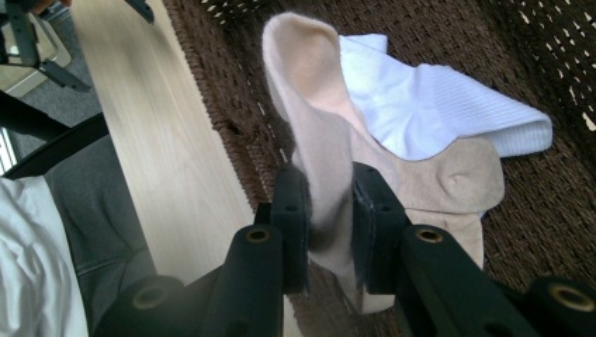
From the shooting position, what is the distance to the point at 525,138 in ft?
0.808

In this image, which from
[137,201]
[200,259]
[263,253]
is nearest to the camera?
[263,253]

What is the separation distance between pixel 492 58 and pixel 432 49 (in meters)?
0.052

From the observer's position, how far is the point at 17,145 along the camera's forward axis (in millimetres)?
1251

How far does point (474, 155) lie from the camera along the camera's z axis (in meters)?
0.239

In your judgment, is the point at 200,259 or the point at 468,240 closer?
the point at 468,240

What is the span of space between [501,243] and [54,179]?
0.552 meters

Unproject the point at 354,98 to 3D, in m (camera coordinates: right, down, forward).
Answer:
(0.052, -0.063, 0.278)

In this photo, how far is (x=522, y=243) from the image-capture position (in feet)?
0.814

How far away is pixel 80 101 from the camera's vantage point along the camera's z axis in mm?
1214

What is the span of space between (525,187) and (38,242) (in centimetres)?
53.4

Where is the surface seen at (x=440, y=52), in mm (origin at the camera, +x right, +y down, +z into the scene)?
(132, -107, 281)

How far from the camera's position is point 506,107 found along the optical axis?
0.780 feet

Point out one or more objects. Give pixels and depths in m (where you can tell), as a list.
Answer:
- white sock (435, 106): 0.261 m
- beige sock (309, 120)

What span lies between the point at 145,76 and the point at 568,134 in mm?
414

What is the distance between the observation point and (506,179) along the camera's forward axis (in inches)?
10.13

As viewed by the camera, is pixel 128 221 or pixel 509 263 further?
pixel 128 221

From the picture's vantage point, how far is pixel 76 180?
16.81 inches
